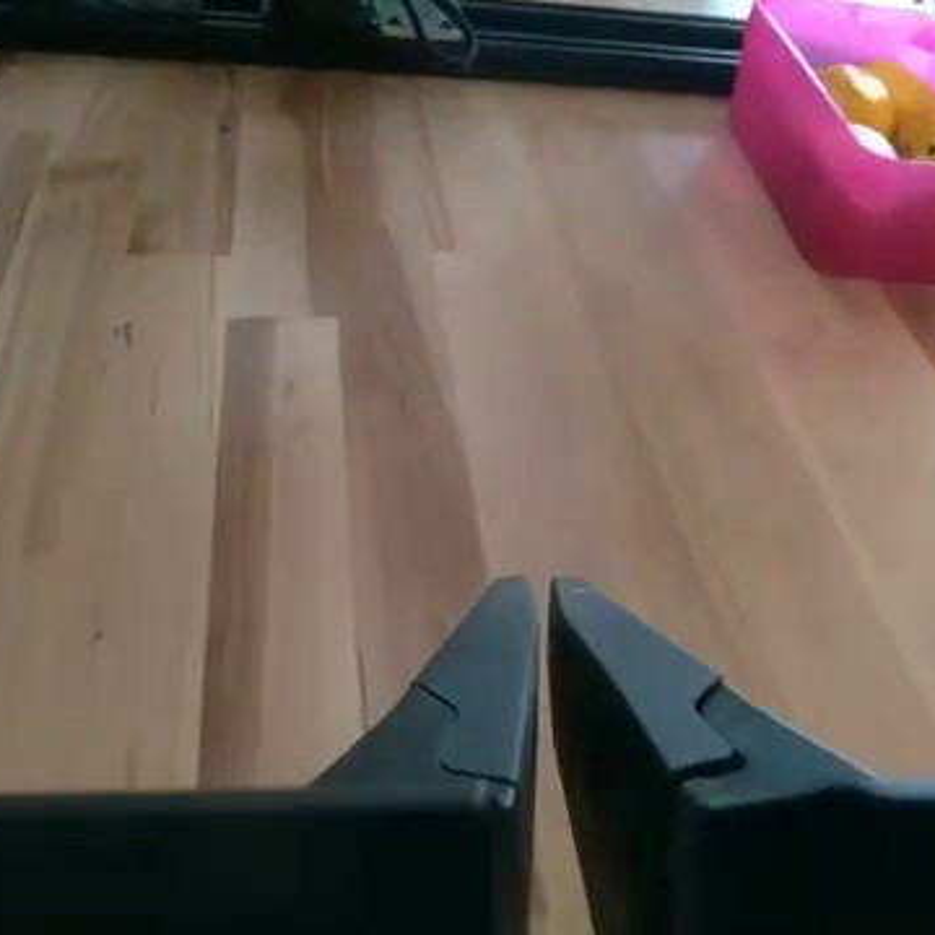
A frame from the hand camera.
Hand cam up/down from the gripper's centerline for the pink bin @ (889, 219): up
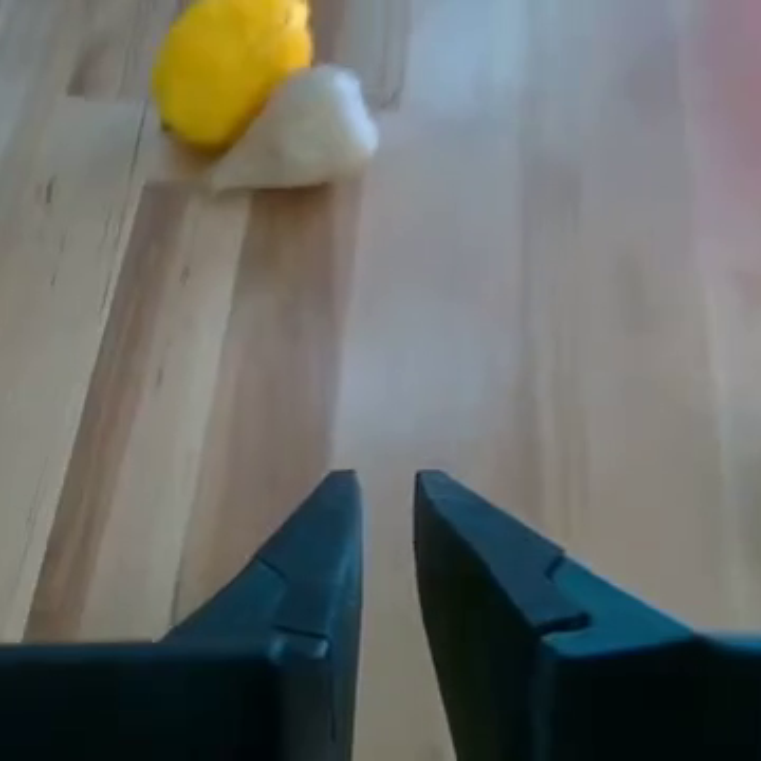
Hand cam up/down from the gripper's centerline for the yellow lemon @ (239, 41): up
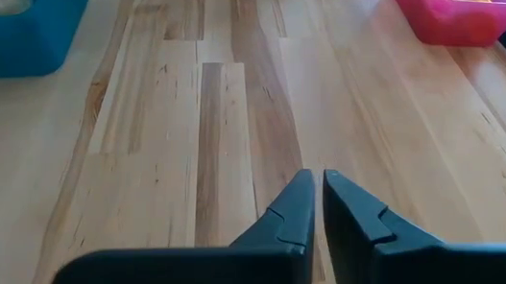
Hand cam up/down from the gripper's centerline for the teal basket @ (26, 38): up
